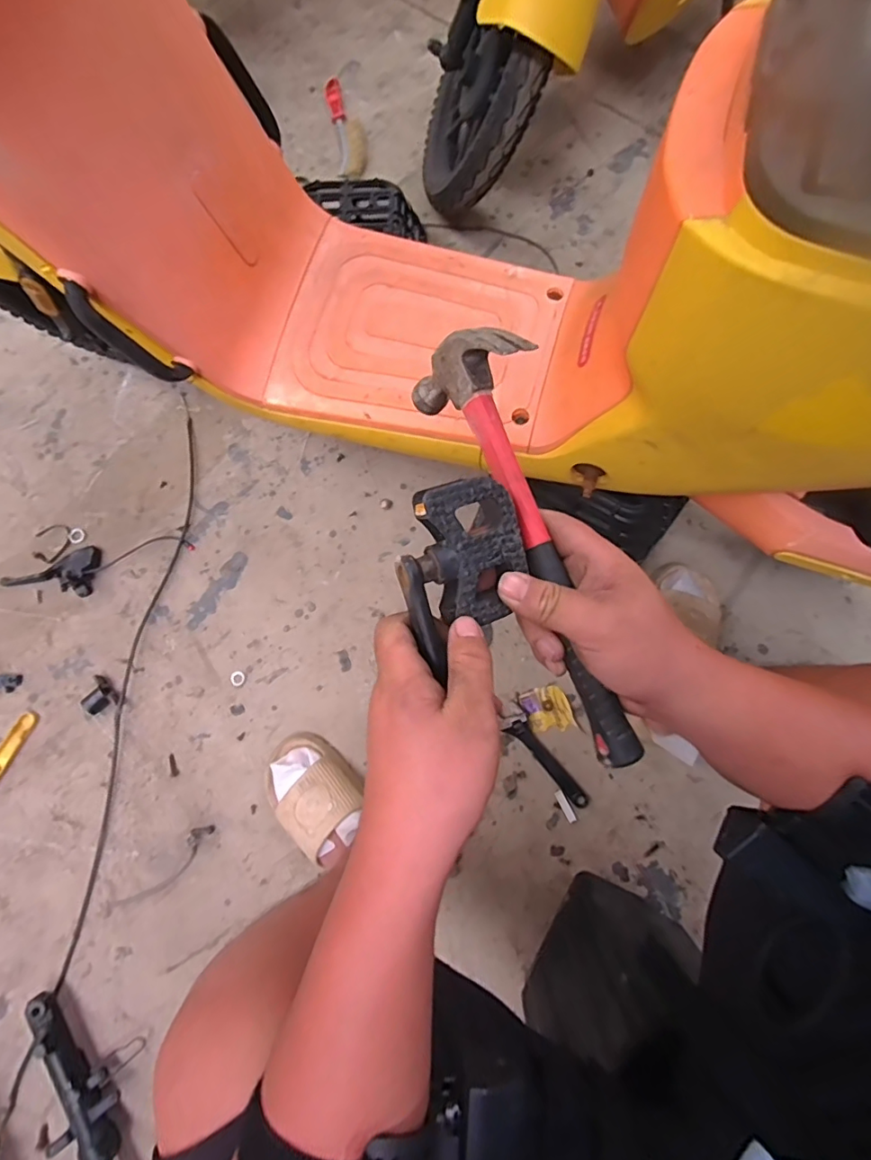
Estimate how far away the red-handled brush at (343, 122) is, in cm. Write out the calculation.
Edges: (337, 78), (356, 179)
True span parallel to the image plane ≈ 22.3 cm
Span in the image = √((356 − 337)² + (179 − 78)²) = 103 px
Focal length ≈ 520 px
Depth = focal length × true span / span in the image = 520 × 22.3 / 103 = 112.6 cm
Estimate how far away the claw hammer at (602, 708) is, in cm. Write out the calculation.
Edges: (497, 329), (611, 767)
True span parallel to the image plane ≈ 27.6 cm
Span in the image = √((611 − 497)² + (767 − 329)²) = 453 px
Depth = focal length × true span / span in the image = 520 × 27.6 / 453 = 31.7 cm
